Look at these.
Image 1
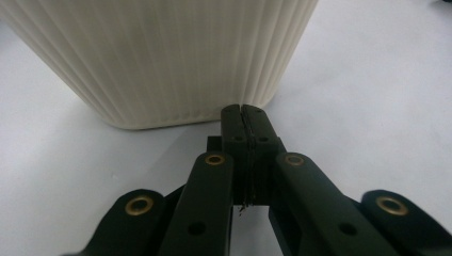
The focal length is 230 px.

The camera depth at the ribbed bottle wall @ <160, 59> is 8 centimeters.
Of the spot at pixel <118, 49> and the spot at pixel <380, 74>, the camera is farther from the spot at pixel <380, 74>.
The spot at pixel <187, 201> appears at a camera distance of 6 centimeters.
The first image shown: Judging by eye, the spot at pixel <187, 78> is 9 centimeters from the camera.
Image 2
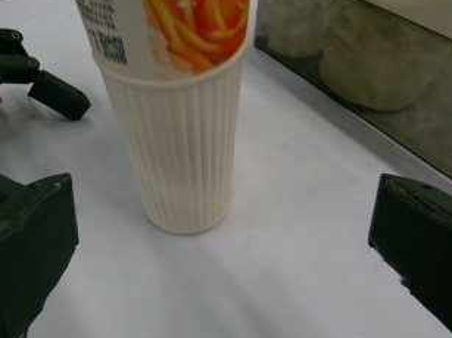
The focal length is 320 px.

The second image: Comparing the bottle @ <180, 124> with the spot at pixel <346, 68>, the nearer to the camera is the bottle @ <180, 124>.
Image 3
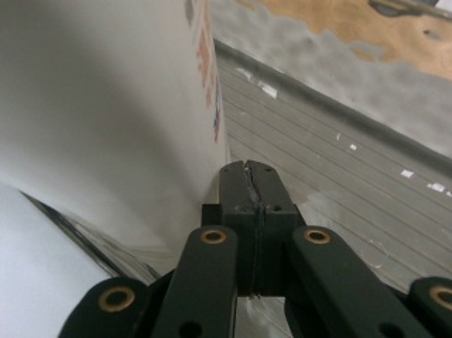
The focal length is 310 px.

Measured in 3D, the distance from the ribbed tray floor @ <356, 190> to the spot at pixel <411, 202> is 3 centimeters.
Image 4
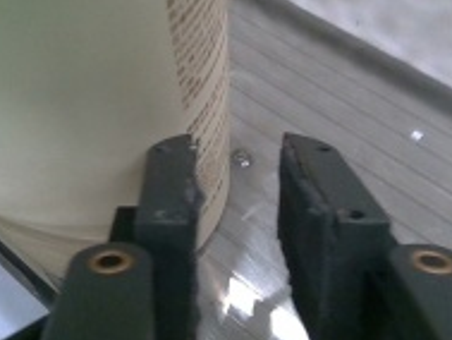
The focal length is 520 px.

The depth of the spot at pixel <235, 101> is 20 centimeters.
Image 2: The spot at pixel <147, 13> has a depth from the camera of 9 centimeters.
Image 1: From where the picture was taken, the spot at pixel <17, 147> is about 11 centimeters away.
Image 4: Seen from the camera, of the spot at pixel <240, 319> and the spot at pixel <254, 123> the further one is the spot at pixel <254, 123>.
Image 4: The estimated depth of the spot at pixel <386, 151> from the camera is 19 centimeters.
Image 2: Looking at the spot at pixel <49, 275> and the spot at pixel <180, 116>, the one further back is the spot at pixel <180, 116>.
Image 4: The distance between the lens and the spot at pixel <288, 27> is 22 centimeters.
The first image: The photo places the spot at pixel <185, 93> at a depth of 9 centimeters.
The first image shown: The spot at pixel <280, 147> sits 8 centimeters from the camera.
